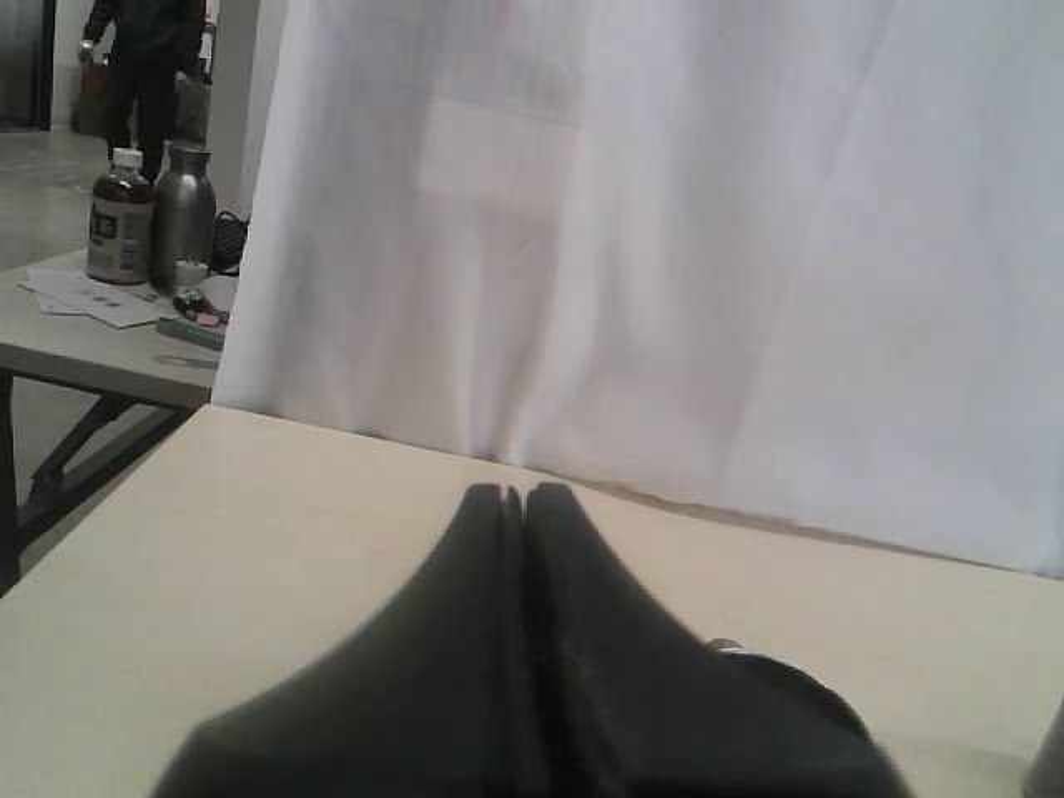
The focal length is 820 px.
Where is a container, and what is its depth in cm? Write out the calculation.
Pixel: (123, 198)
Edge pixels: (116, 283), (126, 150)
Apparent size = √((126 − 116)² + (283 − 150)²) = 133 px
True size ≈ 15.7 cm
Distance from the camera = focal length × true size / apparent size = 820 × 15.7 / 133 = 96.8 cm
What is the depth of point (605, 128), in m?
0.627
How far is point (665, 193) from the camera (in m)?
0.643
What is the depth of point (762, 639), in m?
0.552
